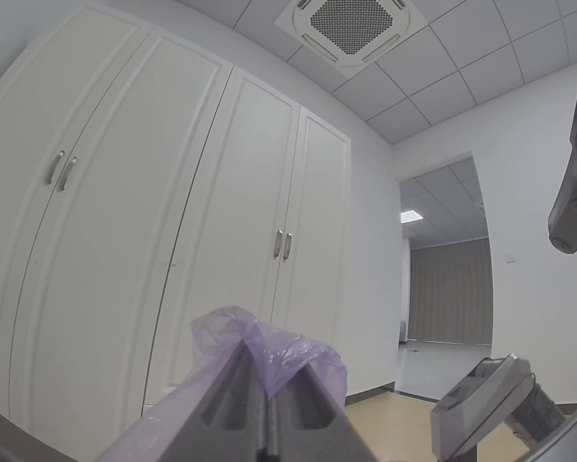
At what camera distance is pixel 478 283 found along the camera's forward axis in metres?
5.29

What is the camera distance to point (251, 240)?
861 millimetres

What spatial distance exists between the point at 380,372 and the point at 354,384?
1.422 feet

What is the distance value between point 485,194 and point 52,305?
2.98 meters

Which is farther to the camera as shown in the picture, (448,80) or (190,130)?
(448,80)

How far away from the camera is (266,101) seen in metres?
1.02

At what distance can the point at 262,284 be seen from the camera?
864 millimetres

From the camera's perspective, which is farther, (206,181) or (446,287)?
(446,287)

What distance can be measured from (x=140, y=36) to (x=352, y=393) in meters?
2.76

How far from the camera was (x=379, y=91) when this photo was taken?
221.6 centimetres

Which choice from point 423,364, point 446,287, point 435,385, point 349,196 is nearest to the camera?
point 349,196

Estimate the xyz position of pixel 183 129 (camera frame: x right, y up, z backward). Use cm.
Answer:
(-37.1, 36.0, -75.5)

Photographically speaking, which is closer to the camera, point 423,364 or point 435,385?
point 435,385

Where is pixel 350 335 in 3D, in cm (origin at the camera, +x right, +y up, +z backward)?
(53.6, -88.5, -194.1)

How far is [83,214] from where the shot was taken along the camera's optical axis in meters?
0.53

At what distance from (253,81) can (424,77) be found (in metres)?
1.92

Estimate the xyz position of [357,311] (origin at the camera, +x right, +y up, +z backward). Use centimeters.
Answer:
(61.2, -70.6, -203.9)

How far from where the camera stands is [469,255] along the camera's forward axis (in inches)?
223.63

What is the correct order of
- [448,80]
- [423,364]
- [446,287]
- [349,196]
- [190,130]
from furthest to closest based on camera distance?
1. [446,287]
2. [423,364]
3. [448,80]
4. [349,196]
5. [190,130]

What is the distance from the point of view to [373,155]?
266.8 centimetres

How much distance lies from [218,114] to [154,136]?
0.919 ft

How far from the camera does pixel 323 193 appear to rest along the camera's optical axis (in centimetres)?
113.9

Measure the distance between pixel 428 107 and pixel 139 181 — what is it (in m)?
2.87
